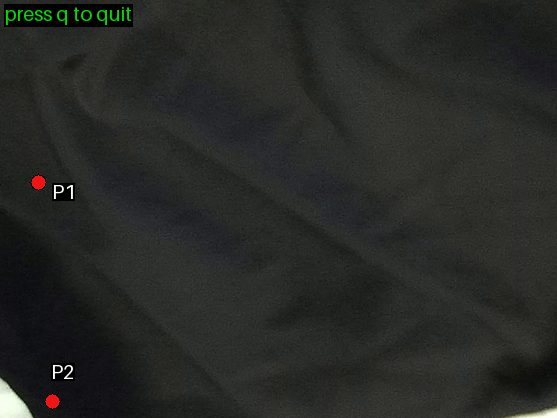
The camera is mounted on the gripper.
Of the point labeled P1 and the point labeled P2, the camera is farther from the point labeled P2.
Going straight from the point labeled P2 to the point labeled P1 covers 156 mm.
